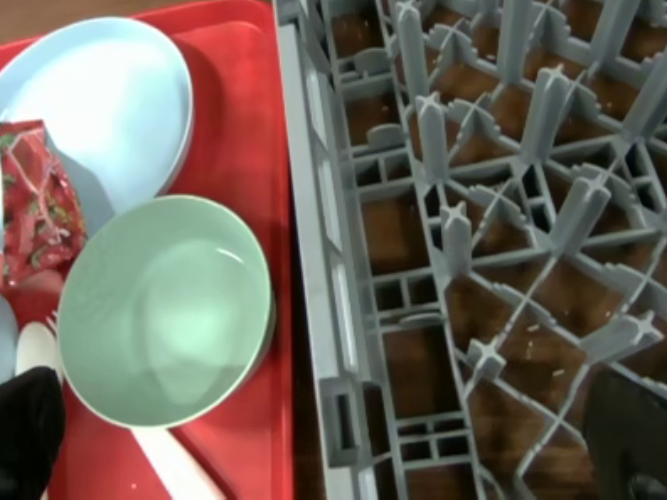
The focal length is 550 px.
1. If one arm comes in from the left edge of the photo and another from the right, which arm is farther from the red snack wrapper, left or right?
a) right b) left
a
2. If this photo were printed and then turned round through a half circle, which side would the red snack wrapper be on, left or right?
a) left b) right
b
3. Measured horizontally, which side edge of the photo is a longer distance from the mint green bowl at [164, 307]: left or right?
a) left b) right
b
